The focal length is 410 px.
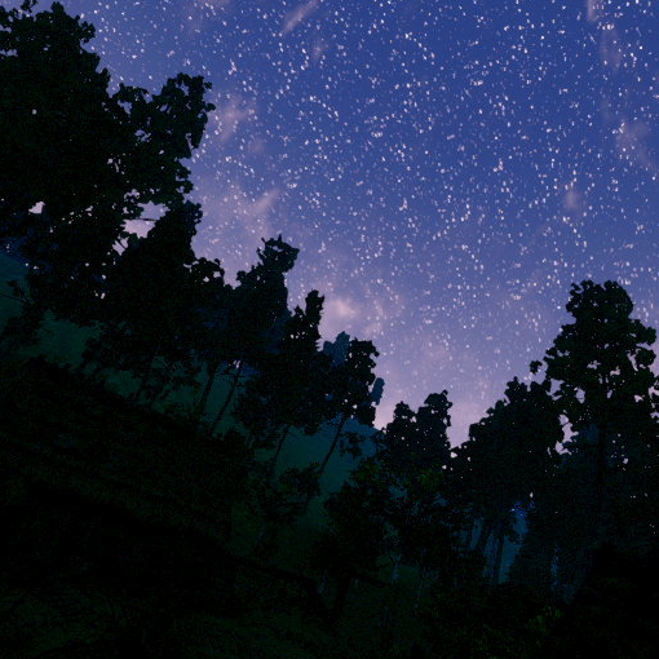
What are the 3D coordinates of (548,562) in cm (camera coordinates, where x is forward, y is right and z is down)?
(6344, 3254, 3453)

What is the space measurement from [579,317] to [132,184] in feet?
233

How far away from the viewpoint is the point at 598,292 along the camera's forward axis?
68.5 meters

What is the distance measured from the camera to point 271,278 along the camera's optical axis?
74.6 m

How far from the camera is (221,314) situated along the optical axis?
7439 cm

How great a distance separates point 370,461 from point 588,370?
35275mm

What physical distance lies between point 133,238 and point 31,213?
91.3 ft

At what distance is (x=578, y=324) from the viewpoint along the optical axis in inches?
2685

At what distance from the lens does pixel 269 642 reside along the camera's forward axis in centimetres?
2006

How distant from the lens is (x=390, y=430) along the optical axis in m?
73.5

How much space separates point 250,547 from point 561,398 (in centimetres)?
4799

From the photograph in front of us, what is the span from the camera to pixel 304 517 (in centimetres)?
6460

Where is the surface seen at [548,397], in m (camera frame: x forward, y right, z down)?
(72.77, 38.08, 11.67)

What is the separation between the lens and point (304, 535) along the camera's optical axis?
52811 mm

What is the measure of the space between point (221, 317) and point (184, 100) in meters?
39.1

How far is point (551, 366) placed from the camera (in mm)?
63672

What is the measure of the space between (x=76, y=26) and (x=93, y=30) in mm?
2307

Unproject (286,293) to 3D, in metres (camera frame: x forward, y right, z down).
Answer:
(76.54, -8.06, -6.71)
